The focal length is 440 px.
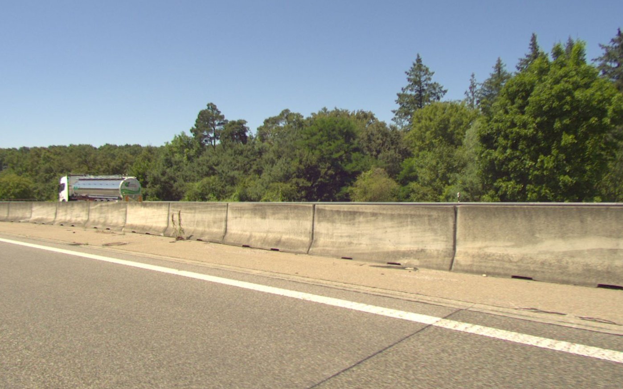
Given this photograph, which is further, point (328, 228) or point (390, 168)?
point (390, 168)

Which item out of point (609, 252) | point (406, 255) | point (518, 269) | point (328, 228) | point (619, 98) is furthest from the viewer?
point (619, 98)

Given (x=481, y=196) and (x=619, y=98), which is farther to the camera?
(x=481, y=196)

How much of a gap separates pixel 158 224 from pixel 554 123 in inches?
916

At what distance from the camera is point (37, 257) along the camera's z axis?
1150 cm

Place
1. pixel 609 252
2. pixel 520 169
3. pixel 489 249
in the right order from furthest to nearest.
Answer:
pixel 520 169
pixel 489 249
pixel 609 252

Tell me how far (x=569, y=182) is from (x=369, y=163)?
27.1 metres

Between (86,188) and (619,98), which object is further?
(86,188)

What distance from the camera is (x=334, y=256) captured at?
9766mm

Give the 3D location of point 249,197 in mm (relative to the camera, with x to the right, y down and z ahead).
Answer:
(-7052, 357, 49987)

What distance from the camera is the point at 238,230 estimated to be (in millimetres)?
12419

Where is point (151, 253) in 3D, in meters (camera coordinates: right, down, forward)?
(-4.25, 1.52, 11.72)

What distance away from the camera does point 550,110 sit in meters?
26.6

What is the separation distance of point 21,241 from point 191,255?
365 inches

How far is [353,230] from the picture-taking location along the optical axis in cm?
962

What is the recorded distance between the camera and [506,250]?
7455mm

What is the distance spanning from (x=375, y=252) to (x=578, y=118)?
27170 millimetres

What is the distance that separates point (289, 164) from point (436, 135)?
20.9 m

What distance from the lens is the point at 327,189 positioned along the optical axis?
4902cm

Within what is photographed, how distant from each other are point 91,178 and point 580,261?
49.1 metres

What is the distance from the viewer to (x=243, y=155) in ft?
212

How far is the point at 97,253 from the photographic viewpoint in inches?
470

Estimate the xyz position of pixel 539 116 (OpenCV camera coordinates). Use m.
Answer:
(13.65, -4.56, 26.91)
